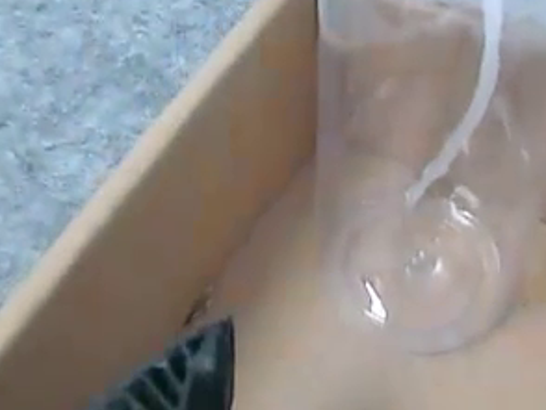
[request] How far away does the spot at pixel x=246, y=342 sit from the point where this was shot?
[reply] 17.6 cm
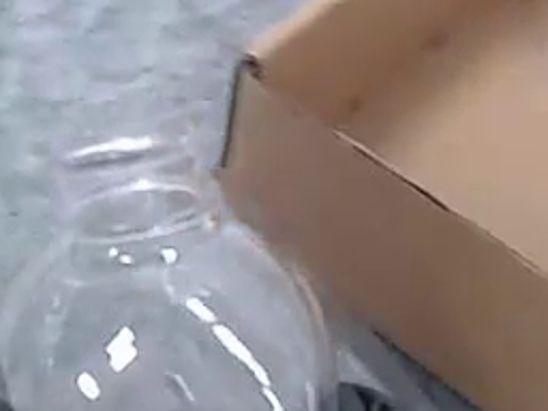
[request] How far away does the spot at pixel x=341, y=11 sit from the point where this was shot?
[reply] 22.8 cm
